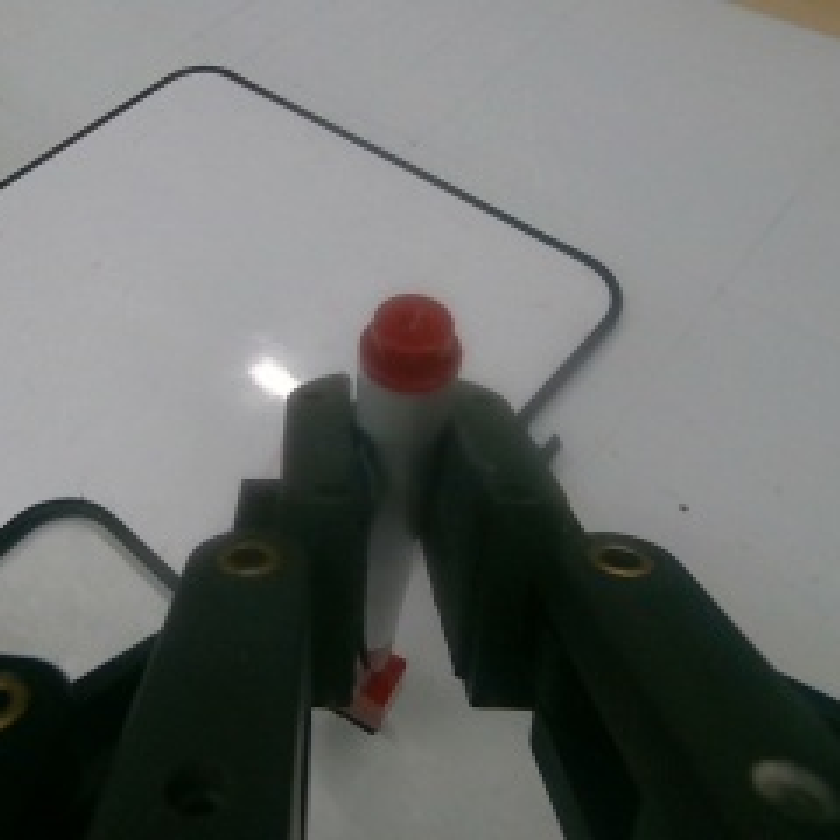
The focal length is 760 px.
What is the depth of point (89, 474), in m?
0.211
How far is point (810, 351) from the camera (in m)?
0.223
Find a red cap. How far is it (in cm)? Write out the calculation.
Position in the image: (407, 351)
Endpoints: (362, 344), (460, 344)
Span in pixels = 460 - 362 = 98 px
True span: about 1.1 cm
Depth = focal length * true span / span in pixels = 760 * 1.1 / 98 = 8.5 cm
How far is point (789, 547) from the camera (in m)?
0.192
